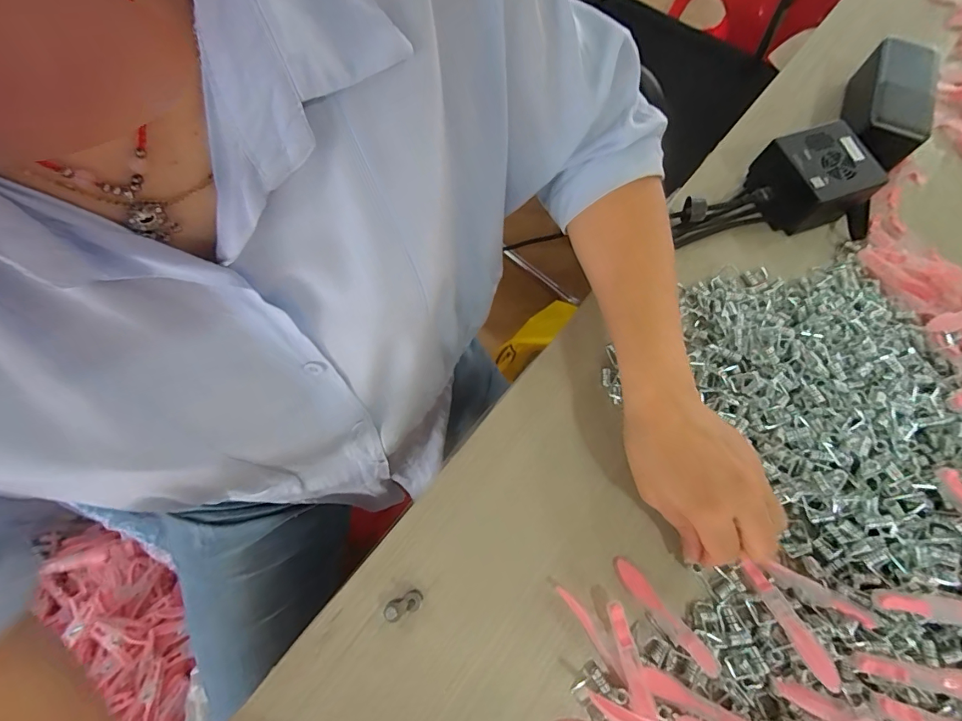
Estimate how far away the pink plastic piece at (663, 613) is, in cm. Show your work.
Endpoints: (615, 559), (718, 676)
Physical size ≈ 10.1 cm
Size in pixels = √((718 − 615)² + (676 − 559)²) = 156 px
Focal length ≈ 440 px
Depth = focal length × physical size / size in pixels = 440 × 10.1 / 156 = 28.5 cm
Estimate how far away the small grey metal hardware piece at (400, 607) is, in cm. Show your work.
Endpoints: (383, 616), (423, 594)
Physical size ≈ 2.9 cm
Size in pixels = √((423 − 383)² + (616 − 594)²) = 46 px
Depth = focal length × physical size / size in pixels = 440 × 2.9 / 46 = 27.7 cm
